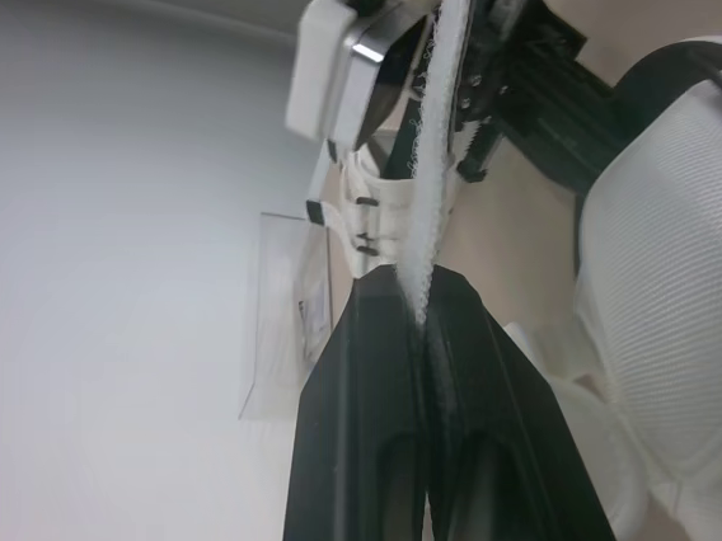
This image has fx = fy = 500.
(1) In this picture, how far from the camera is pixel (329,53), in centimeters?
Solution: 14.8 centimeters
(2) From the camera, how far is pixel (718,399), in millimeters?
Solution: 111 millimeters
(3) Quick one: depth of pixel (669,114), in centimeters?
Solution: 13.9 centimeters
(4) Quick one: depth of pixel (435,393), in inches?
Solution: 2.6 inches
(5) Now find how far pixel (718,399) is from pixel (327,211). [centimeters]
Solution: 37.2 centimeters
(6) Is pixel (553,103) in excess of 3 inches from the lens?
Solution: yep
